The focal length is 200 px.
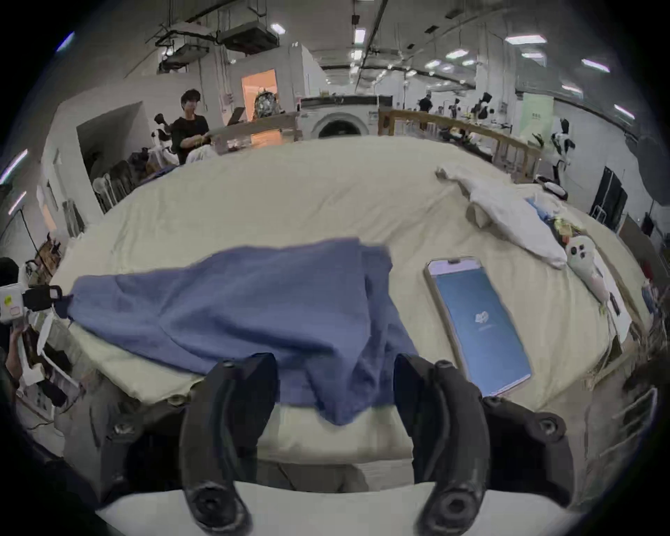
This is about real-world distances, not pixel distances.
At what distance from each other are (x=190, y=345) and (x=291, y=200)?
285 mm

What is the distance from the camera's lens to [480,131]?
1.089m

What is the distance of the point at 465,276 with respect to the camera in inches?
7.30

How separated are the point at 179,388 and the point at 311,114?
5.430ft

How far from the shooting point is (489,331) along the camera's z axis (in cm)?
14.0

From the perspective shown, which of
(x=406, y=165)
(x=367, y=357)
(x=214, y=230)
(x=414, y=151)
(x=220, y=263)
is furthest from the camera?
(x=414, y=151)

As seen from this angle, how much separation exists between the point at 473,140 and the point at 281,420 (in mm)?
4693

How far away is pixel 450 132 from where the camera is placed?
177.99 inches

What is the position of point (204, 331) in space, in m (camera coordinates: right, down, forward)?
(-0.117, 0.057, 0.148)

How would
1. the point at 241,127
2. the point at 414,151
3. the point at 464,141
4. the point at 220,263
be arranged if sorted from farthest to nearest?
1. the point at 464,141
2. the point at 241,127
3. the point at 414,151
4. the point at 220,263

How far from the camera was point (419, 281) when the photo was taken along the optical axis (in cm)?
19.6

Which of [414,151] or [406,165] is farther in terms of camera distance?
[414,151]

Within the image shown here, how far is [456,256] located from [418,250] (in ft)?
0.165

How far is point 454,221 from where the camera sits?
0.267 meters

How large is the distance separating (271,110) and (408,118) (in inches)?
45.02

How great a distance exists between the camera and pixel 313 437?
0.345 ft

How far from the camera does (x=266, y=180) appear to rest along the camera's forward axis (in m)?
0.439

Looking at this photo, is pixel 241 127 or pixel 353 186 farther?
pixel 241 127

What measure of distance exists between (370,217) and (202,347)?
0.863 ft

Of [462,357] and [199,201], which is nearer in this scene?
[462,357]

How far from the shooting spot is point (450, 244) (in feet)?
0.762

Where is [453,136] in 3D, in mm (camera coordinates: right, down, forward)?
(3594, -3984, 4451)

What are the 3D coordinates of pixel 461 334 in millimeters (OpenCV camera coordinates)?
(110, 57, 144)
